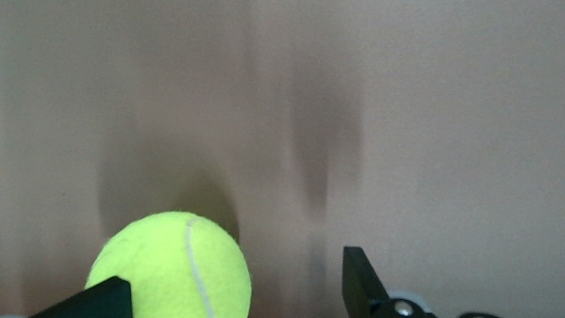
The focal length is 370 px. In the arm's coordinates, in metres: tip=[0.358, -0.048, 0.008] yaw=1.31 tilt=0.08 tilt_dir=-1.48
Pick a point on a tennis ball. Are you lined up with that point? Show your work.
Tennis ball: at (181, 263)
Spot straight below the gripper: (238, 255)
Error right in the image ≈ -0.016 m
Error up in the image ≈ 0.014 m (as if seen from straight overhead; perspective puts the point's pixel below the landing spot)
Image right, in the arm's axes = (cos(yaw), sin(yaw)) = (cos(1.31), sin(1.31)) = (0.258, 0.966)
Image up, in the arm's axes = (-sin(yaw), cos(yaw)) = (-0.966, 0.258)
Move = error right · image right + error up · image up = -0.016 · (0.258, 0.966) + 0.014 · (-0.966, 0.258) = (-0.018, -0.012) m
Target = tip + move = (0.358, -0.048) + (-0.018, -0.012) = (0.340, -0.060) m
Distance to move = √((-0.018)² + (-0.012)²) = 0.022 m
Lined up (within 0.02 m)? 0.022 ≥ 0.02, so no
